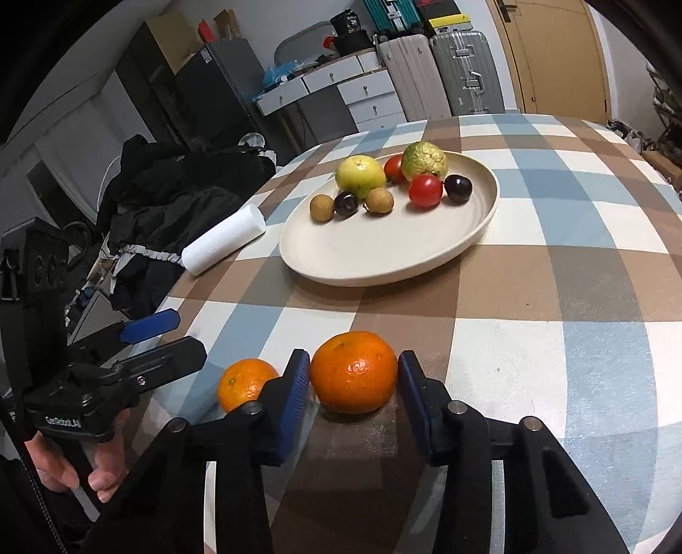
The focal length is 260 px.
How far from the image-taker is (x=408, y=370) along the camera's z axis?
0.10 meters

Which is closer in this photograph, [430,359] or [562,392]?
[562,392]

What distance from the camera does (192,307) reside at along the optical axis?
0.890 feet

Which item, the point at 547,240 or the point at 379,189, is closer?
the point at 547,240

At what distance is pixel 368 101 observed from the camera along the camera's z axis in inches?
55.43

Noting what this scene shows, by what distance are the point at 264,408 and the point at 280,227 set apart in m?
0.27

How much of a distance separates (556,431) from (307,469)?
0.12 meters

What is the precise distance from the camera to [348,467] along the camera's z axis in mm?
107

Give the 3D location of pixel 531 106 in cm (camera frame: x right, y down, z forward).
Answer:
(139.4, -146.8, 126.9)

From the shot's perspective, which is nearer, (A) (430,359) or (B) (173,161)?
(A) (430,359)

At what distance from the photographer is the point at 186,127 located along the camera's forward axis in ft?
5.66

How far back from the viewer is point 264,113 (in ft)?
5.13

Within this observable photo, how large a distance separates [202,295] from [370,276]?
0.760ft

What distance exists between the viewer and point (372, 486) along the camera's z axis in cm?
9.7

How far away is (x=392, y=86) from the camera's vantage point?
1.26 m

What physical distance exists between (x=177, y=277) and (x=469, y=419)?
0.71m

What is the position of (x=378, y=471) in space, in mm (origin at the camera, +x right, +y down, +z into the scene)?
(12, 82, 101)

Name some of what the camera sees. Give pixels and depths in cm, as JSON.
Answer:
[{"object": "cherry tomato", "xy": [425, 191], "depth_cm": 19.6}, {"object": "yellow-green fruit", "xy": [360, 174], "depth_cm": 23.2}, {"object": "red fruit", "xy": [394, 168], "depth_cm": 24.5}, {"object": "checked table", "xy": [554, 277], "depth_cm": 12.6}, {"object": "smaller orange", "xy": [245, 381], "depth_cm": 12.8}, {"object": "paper towel roll", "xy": [224, 245], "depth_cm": 29.9}]
